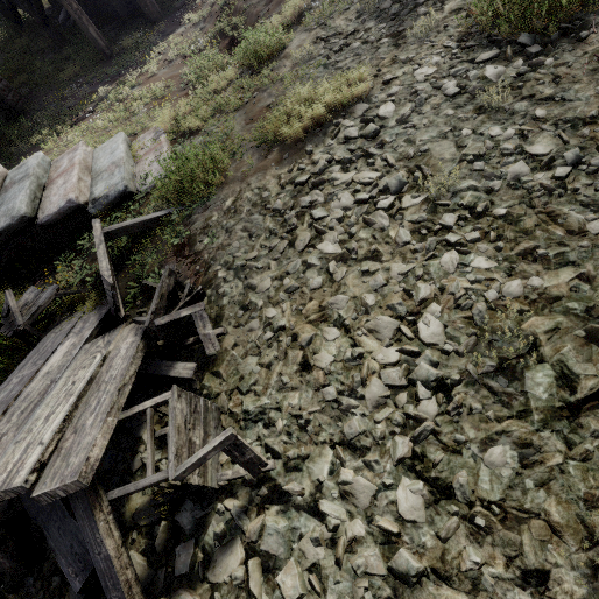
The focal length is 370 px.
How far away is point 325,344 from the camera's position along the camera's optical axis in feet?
10.3

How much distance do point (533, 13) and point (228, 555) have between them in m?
5.84

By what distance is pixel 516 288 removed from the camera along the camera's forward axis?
2.65 meters

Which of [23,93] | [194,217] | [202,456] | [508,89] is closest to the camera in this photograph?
[202,456]

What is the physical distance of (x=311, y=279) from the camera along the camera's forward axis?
351 centimetres

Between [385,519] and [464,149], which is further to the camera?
[464,149]

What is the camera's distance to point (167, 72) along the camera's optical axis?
417 inches

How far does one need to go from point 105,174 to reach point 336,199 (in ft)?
15.5

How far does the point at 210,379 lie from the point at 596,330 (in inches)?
117

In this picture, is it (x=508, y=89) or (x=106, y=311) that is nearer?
(x=508, y=89)

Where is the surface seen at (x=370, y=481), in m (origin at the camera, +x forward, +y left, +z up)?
(2.47, -0.46, -1.17)

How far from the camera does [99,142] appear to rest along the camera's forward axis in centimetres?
865

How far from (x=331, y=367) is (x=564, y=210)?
2179mm

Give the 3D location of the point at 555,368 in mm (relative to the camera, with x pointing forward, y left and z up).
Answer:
(2311, -1595, -426)

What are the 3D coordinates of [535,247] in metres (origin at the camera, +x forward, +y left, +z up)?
(2.75, -1.78, 0.40)

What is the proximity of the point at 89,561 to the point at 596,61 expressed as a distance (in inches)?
238

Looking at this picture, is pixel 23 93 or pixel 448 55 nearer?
pixel 448 55

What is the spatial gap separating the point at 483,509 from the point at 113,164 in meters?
7.16

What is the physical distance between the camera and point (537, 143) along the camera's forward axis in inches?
126

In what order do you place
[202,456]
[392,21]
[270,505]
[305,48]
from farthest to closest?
[305,48], [392,21], [270,505], [202,456]

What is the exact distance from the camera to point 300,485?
8.60 feet

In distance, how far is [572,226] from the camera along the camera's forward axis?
8.86ft

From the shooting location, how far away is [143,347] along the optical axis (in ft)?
11.7
